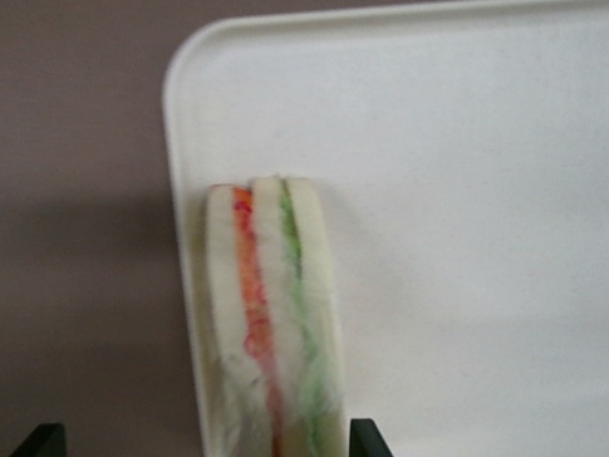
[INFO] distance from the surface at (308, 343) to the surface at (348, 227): 3.3 in
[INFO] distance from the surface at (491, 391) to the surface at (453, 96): 5.8 in
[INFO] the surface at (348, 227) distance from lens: 9.2 in
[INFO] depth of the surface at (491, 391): 9.7 in
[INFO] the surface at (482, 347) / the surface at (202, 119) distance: 6.9 in
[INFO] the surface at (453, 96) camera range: 8.9 in
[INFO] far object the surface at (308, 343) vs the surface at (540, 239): the surface at (540, 239)
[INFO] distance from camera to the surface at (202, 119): 8.9 in
